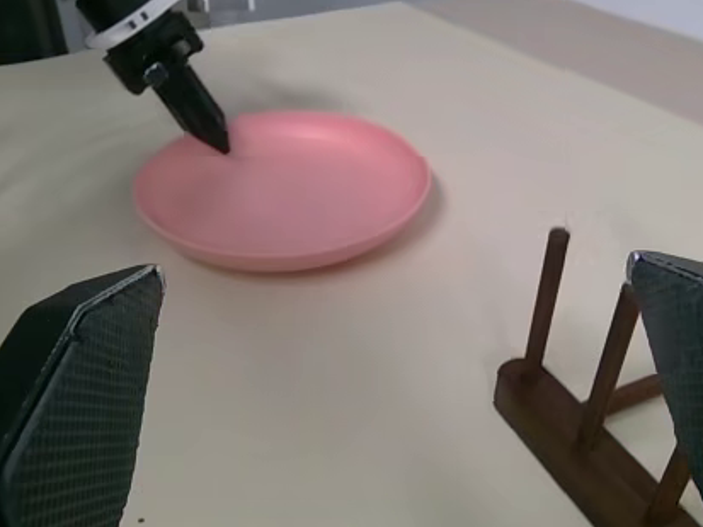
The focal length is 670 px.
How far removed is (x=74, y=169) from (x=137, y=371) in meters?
0.426

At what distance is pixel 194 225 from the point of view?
402mm

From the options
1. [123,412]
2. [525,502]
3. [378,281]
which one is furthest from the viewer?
[378,281]

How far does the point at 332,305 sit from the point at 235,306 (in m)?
0.050

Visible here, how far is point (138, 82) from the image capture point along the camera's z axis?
1.423ft

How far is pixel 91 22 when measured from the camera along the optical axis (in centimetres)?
42.0

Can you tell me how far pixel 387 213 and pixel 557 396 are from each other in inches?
6.61

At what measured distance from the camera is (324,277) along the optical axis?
0.366m

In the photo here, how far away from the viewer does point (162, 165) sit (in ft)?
1.439

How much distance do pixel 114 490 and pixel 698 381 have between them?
0.072 metres

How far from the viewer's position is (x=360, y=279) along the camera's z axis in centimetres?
36.4

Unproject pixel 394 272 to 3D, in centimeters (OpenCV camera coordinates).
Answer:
(2.3, 0.5, 36.8)

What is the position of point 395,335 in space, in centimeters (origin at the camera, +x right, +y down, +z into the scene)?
(2.1, 3.5, 32.9)

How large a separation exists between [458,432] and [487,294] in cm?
9.1

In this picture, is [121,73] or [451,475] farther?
[121,73]

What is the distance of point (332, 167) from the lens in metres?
0.458

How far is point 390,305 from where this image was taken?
0.346 metres

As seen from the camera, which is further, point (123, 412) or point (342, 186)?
point (342, 186)

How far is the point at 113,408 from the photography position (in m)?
0.080

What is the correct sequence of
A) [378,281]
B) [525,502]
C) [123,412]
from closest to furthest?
[123,412] → [525,502] → [378,281]

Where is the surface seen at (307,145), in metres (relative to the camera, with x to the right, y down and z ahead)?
(-0.032, -0.085, 0.478)

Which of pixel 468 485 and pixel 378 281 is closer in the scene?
pixel 468 485

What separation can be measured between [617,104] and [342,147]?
9.89 inches
